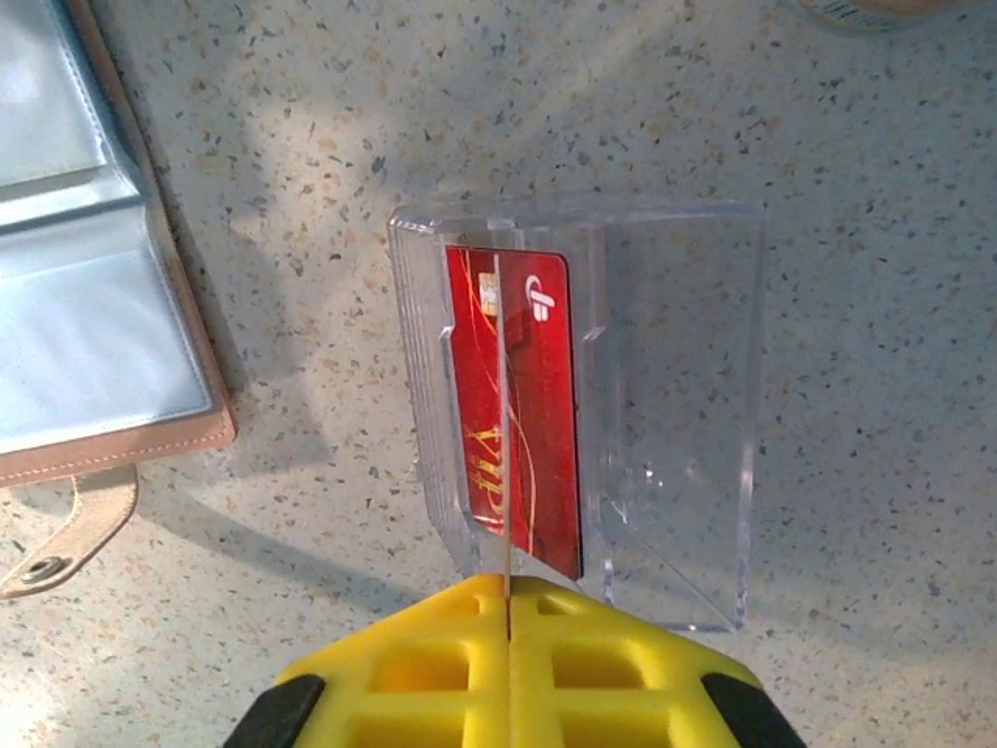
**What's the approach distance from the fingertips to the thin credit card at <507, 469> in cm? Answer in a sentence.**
Projected onto the approach axis, the distance from the fingertips to the thin credit card at <507, 469> comes to 6.5 cm.

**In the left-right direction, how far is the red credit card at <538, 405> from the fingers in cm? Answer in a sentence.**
Centering the tool tip on the red credit card at <538, 405> calls for a sideways translation of 0.7 cm right.

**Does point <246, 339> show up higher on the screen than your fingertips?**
Yes.

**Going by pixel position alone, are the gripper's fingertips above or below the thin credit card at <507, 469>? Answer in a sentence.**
The gripper's fingertips appear below the thin credit card at <507, 469> in the camera image.

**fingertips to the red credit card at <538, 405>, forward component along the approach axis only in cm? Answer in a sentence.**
Projected onto the approach axis, the distance from the fingertips to the red credit card at <538, 405> comes to 6.4 cm.

